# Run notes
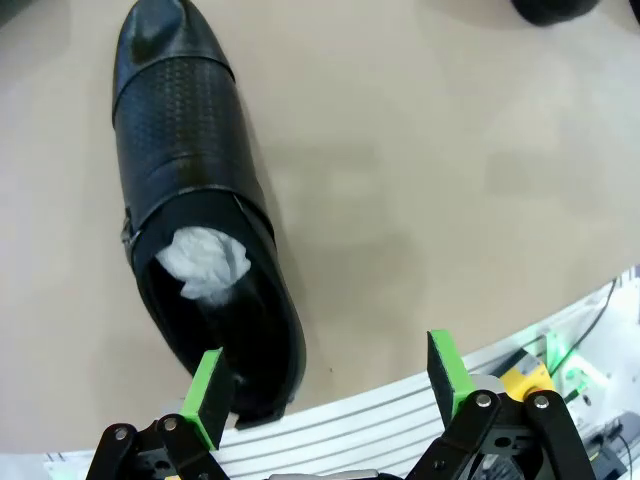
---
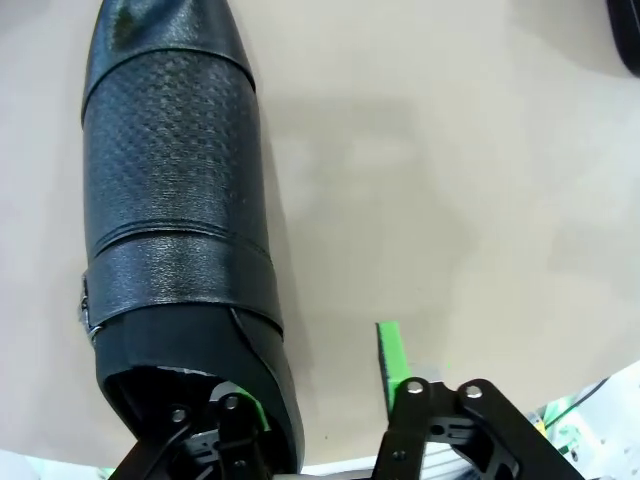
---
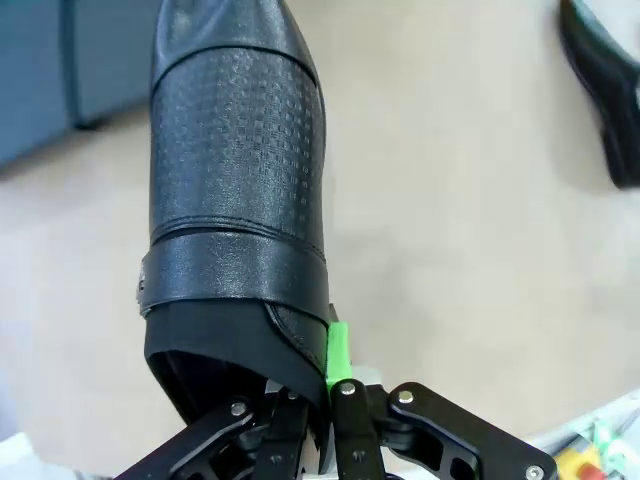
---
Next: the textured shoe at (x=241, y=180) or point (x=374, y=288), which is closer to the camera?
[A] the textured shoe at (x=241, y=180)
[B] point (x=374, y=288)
A
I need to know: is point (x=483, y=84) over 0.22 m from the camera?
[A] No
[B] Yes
B
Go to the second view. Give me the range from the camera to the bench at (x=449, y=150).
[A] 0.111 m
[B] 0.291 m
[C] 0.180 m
C
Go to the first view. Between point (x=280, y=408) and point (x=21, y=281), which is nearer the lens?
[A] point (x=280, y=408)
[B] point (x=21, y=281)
A
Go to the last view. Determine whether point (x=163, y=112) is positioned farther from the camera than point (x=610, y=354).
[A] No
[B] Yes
A
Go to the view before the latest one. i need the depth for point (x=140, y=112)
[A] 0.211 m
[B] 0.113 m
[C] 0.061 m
B
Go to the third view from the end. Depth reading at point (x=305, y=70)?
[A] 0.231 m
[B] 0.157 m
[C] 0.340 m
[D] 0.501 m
A
